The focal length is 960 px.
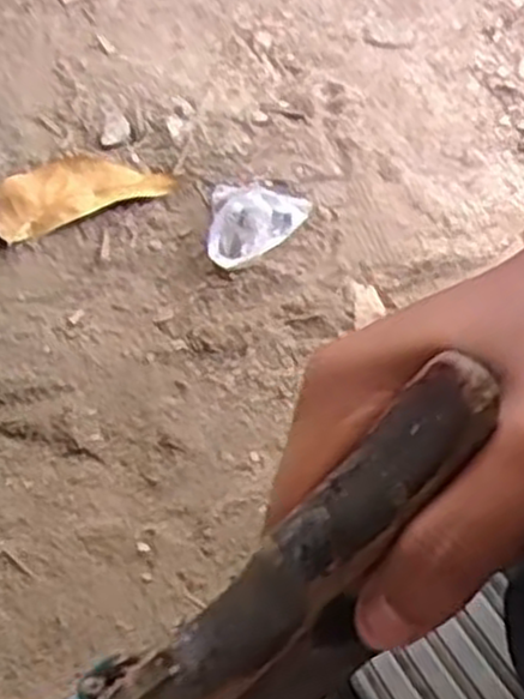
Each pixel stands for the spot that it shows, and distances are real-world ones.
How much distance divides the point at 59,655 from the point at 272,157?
0.993 feet

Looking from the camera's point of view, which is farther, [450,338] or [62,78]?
[62,78]

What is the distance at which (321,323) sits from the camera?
1.721 ft

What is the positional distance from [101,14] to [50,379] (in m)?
0.274

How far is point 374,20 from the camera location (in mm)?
644

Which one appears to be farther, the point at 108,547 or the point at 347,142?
the point at 347,142

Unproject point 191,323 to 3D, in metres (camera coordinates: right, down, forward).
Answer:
(-0.039, -0.014, 0.526)

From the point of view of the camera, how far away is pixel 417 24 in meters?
0.644

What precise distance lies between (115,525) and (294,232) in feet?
0.638

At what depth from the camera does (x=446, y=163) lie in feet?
1.910

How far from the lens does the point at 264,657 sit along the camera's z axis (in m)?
0.208

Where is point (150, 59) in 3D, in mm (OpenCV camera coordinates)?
(-72, -188, 627)

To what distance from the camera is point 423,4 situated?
65.6 cm

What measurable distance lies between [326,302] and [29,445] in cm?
17.8

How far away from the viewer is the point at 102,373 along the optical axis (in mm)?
517

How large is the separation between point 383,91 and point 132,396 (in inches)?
10.12

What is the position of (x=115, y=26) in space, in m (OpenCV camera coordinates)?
(-0.097, -0.214, 0.643)

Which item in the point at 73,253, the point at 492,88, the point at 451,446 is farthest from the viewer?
the point at 492,88

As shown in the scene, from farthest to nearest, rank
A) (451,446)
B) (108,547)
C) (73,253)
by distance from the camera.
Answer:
(73,253) > (108,547) > (451,446)

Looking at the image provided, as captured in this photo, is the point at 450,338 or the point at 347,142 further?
the point at 347,142

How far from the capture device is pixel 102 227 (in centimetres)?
55.5

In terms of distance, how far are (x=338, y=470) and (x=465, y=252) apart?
365 millimetres

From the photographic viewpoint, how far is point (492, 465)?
19.5 centimetres
